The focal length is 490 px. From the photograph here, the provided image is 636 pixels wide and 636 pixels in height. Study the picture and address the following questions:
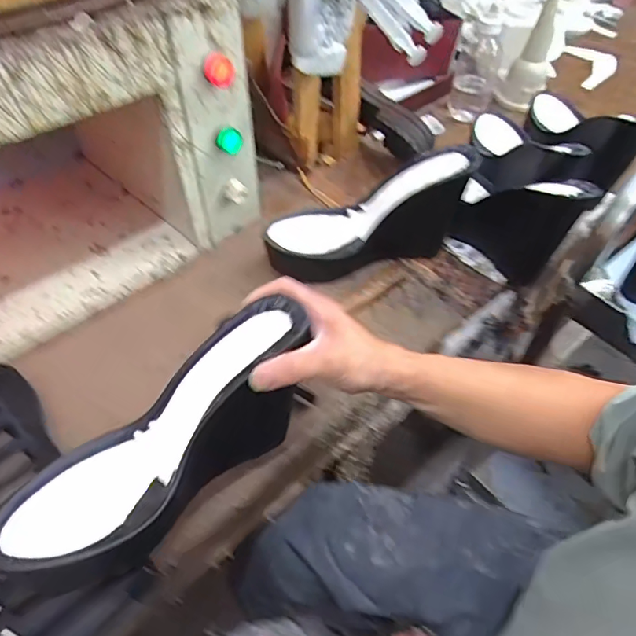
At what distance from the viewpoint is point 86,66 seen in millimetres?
437

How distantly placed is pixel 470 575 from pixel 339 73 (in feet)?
2.042

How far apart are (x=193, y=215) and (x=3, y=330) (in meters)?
0.248

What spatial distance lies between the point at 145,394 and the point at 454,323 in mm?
363

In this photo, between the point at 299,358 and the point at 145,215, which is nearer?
the point at 299,358

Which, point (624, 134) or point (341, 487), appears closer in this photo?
point (341, 487)

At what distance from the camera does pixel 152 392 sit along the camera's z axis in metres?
0.510

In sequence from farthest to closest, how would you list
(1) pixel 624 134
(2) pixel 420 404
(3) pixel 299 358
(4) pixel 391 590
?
(1) pixel 624 134, (4) pixel 391 590, (2) pixel 420 404, (3) pixel 299 358

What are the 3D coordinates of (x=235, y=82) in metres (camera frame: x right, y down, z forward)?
(-0.090, -0.260, 0.552)

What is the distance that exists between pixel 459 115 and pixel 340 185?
0.292 meters

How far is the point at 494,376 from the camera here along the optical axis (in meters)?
0.422

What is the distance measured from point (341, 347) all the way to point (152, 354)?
275 mm

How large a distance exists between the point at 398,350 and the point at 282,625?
0.711 feet

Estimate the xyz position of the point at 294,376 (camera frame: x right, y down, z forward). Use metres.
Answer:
(-0.017, 0.043, 0.355)

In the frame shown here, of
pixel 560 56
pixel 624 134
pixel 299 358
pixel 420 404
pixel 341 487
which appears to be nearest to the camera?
pixel 299 358

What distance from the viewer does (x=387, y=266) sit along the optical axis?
63.8 centimetres

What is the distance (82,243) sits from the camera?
65.2 centimetres

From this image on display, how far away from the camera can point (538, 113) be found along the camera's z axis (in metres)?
0.812

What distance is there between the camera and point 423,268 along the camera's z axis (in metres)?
0.634

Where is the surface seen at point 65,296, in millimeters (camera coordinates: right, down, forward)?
(-298, -24, 587)

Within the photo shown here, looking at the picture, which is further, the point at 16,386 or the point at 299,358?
the point at 16,386

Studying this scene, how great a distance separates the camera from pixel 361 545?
19.35 inches

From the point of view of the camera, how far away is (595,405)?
0.412m
